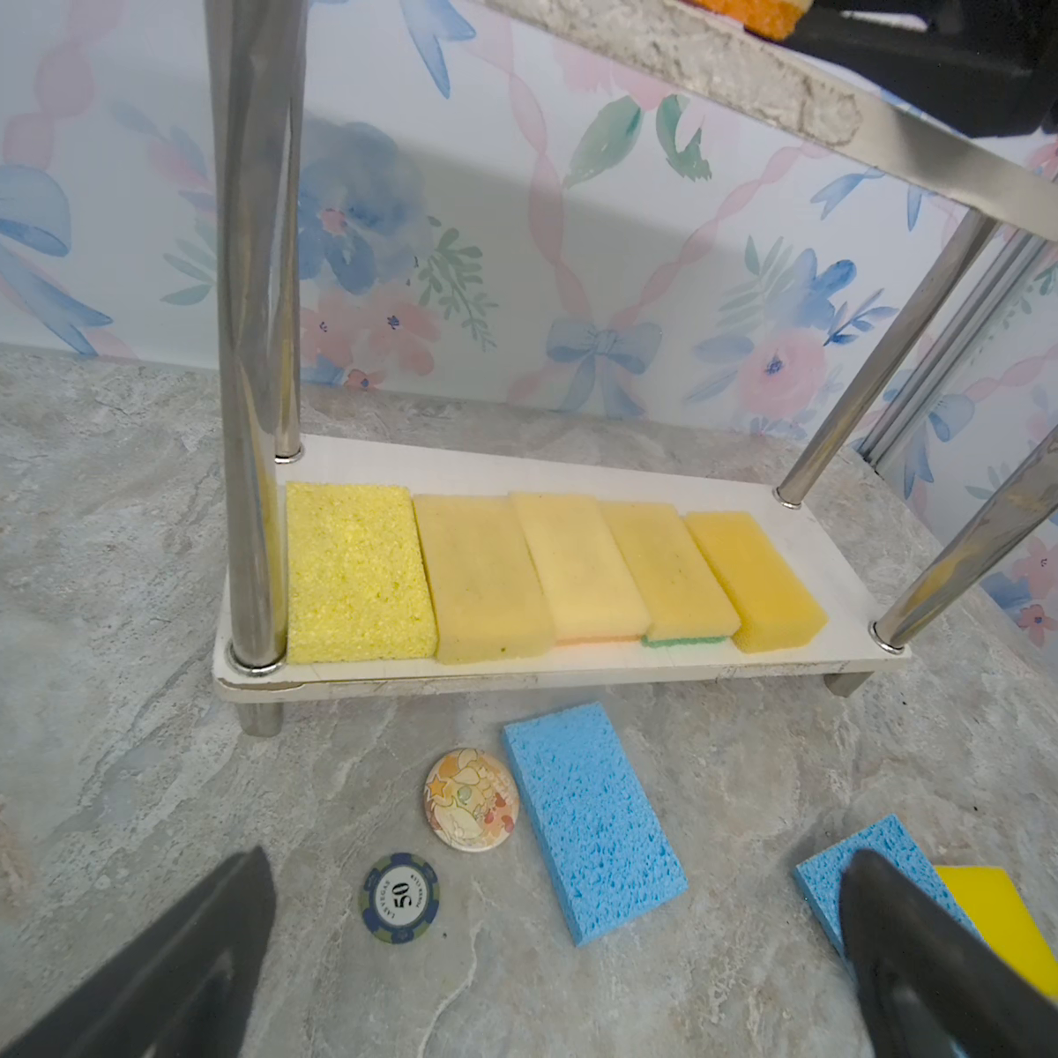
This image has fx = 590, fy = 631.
- Would a left-to-right scan of this photo reach the light blue sponge seen at (611, 861) before the bright yellow sponge seen at (359, 604)?
- No.
- Suppose the light blue sponge seen at (611, 861) and the poker chip seen at (400, 887) trade spots. Would the light blue sponge seen at (611, 861) then be the one farther left in the image?
- Yes.
- Suppose a robot must pull the bright yellow sponge seen at (359, 604), not push it, so it lines up with the image centre. Which side of the bright yellow sponge seen at (359, 604) should the gripper hold, left or right?
- Right.
